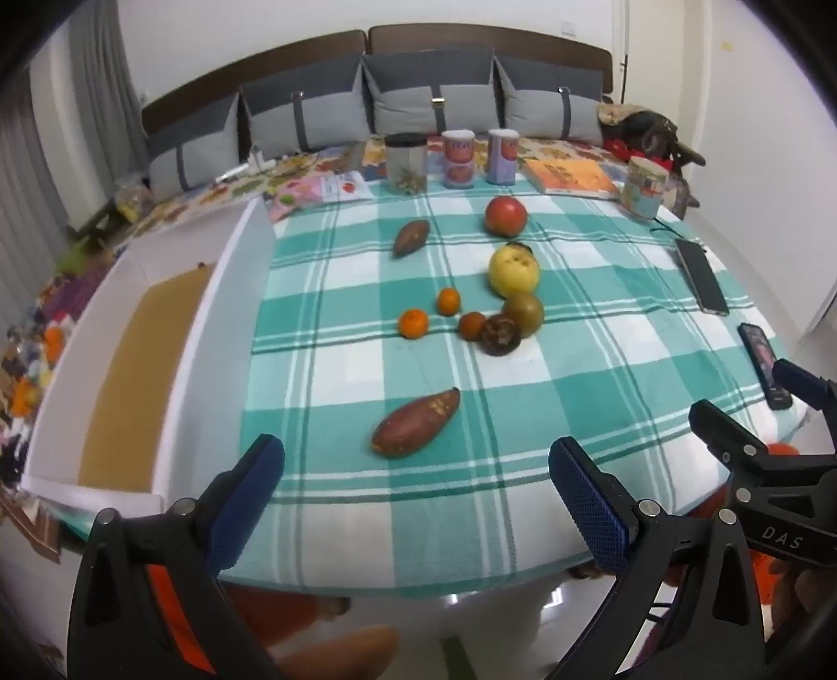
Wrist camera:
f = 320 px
Q: Suppose the picture is rotated 270 degrees clockwise. Is the white box at (202, 421) then in the bottom or top half?
A) top
B) bottom
A: B
Q: Where, right or left, would the white box at (202, 421) be in a left-right mirrored copy of the picture?
A) left
B) right
A: B
